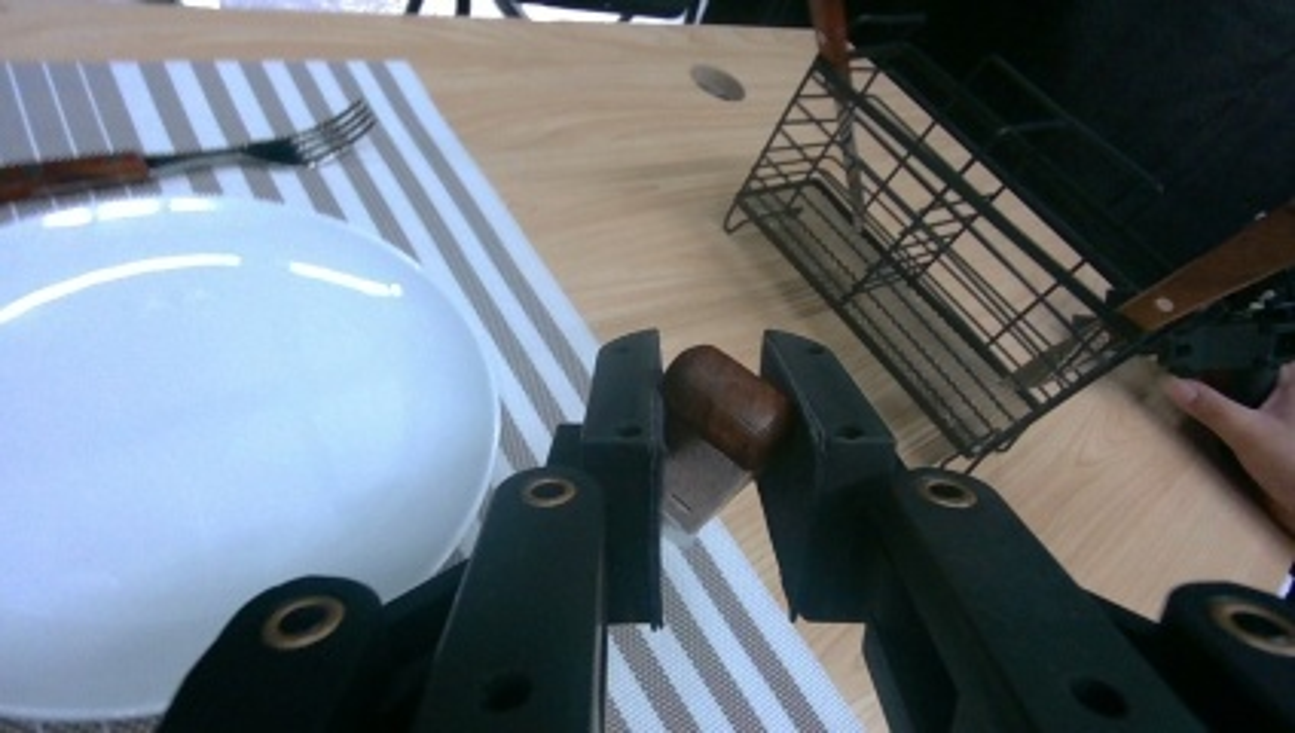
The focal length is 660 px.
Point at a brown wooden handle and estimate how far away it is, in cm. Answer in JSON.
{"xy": [722, 398], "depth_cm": 9.3}
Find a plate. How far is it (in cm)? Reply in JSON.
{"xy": [248, 398], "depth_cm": 24.8}
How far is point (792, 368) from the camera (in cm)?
9.6
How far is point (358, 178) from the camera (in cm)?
33.9
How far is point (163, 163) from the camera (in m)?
0.296
